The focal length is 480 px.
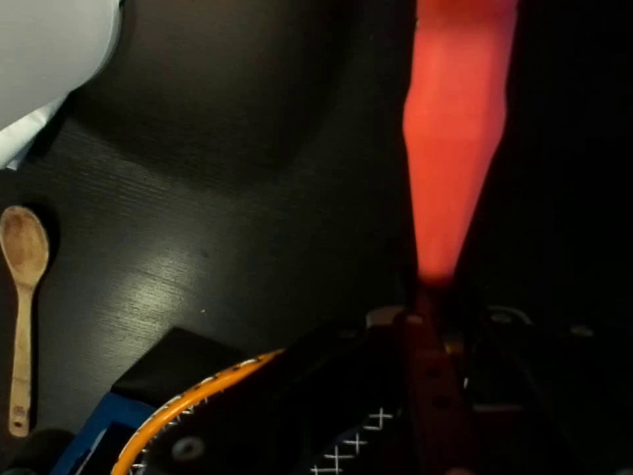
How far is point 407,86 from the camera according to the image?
1.234 feet

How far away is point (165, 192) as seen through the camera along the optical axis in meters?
0.440

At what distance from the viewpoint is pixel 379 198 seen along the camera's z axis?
0.417 meters

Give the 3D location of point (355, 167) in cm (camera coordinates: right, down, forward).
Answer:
(3.3, -5.9, 40.8)

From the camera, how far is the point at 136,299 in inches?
19.32

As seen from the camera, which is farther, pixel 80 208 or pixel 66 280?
pixel 66 280

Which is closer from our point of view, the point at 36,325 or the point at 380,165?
the point at 380,165

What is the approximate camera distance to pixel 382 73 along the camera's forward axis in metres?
0.375

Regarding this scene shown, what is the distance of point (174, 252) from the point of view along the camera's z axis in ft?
1.521

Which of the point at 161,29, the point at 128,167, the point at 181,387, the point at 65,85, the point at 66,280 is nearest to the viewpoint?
the point at 65,85

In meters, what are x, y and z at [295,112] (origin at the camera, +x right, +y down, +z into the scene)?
(-0.016, -0.102, 0.396)

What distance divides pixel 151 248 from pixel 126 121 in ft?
0.387

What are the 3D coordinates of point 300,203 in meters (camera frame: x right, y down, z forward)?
(-0.014, -0.030, 0.427)

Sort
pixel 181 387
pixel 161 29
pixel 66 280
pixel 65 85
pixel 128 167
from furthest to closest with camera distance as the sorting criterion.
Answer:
pixel 181 387 > pixel 66 280 > pixel 128 167 > pixel 161 29 > pixel 65 85

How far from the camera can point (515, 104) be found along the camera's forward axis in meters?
0.369

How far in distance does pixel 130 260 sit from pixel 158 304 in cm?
5.2

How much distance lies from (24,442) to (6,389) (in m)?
0.082

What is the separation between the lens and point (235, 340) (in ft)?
1.633

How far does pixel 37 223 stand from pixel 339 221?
27.2 cm

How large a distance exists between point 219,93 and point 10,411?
0.440m

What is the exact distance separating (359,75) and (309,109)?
0.156 ft

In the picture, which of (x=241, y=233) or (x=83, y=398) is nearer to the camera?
(x=241, y=233)

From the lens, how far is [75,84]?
37.2cm
